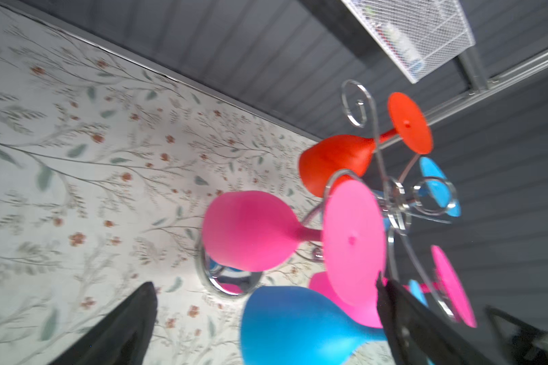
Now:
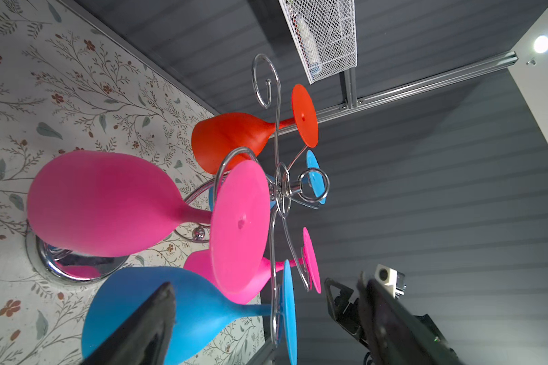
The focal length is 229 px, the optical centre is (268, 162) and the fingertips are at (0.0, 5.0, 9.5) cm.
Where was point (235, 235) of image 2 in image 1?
[348, 251]
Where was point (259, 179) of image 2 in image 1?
[365, 196]
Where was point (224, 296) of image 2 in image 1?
[350, 317]
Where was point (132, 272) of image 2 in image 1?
[267, 291]
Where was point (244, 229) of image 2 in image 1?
[357, 246]
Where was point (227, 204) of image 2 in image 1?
[336, 223]
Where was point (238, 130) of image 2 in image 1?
[339, 152]
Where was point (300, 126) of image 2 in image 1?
[405, 134]
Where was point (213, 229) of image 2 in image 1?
[326, 247]
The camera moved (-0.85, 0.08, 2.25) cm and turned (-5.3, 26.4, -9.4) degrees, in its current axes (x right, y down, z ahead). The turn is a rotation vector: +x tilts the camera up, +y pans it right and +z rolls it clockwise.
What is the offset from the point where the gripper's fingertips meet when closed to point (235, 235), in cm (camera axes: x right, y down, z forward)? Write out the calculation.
Match in image 1: (348, 251)
Lens distortion: small
Without the rotation = (348, 251) rotated by (5.3, -26.4, 9.4) degrees = (226, 227)
Shift in x = 226 - 235 = -9 px, too small to triangulate
Depth by eye ≈ 13.5 cm
Right of the camera ≈ -1.9 cm
Down from the camera ≈ 4.0 cm
Offset = (right, down, depth) - fingertips = (-1.9, 4.0, 13.5) - (0.0, 5.0, 9.5) = (-1.9, -1.0, 4.0) cm
Between the fingers? no
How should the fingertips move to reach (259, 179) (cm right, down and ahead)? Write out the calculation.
Match in image 1: (365, 196)
Lens distortion: small
Without the rotation = (365, 196) rotated by (5.3, -26.4, 9.4) degrees = (250, 178)
Shift in x = 250 - 259 = -9 px, too small to triangulate
Depth by eye ≈ 15.9 cm
Right of the camera = (x - centre x) × depth / focal length = (259 - 268) × 15.9 / 229 = -0.6 cm
Down from the camera = (y - centre y) × depth / focal length = (179 - 162) × 15.9 / 229 = 1.2 cm
Offset = (right, down, depth) - fingertips = (-0.6, 1.2, 15.9) - (0.0, 5.0, 9.5) = (-0.6, -3.8, 6.4) cm
Between the fingers? no
